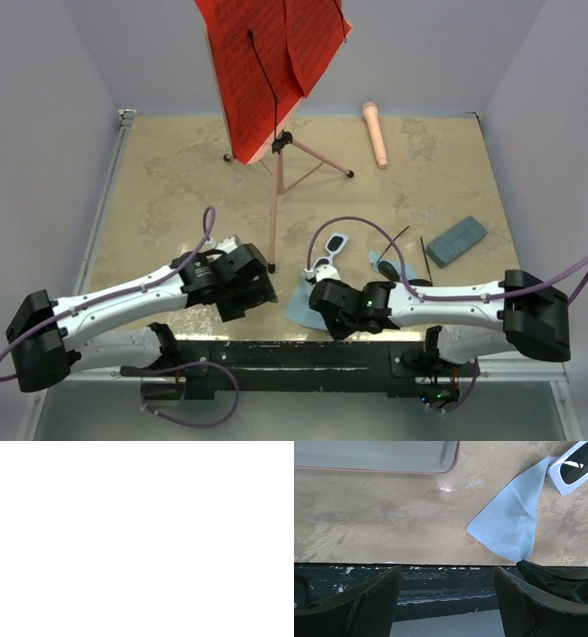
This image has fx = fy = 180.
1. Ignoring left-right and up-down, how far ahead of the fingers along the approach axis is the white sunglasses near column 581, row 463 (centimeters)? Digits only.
11.3
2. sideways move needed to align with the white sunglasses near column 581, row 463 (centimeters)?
right by 14.8
